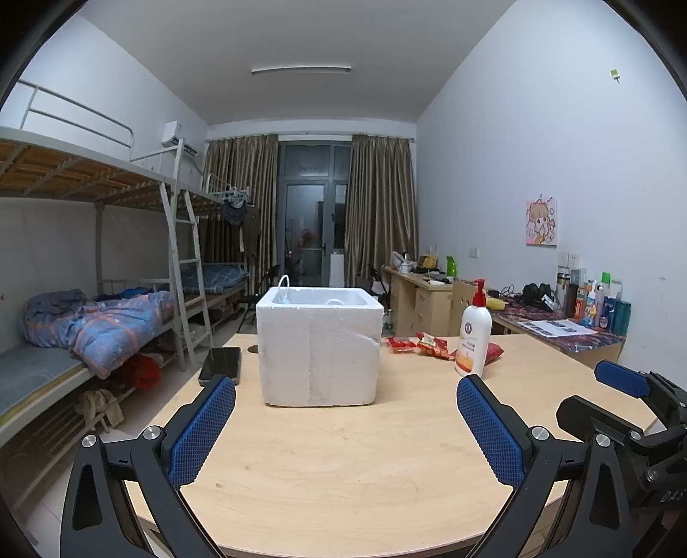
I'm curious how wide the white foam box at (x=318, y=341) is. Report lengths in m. 0.172 meters.
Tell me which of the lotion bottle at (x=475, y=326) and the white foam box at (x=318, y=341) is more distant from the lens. The lotion bottle.
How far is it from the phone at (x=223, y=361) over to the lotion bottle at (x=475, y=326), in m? 0.504 meters.
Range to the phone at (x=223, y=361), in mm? 493 millimeters.
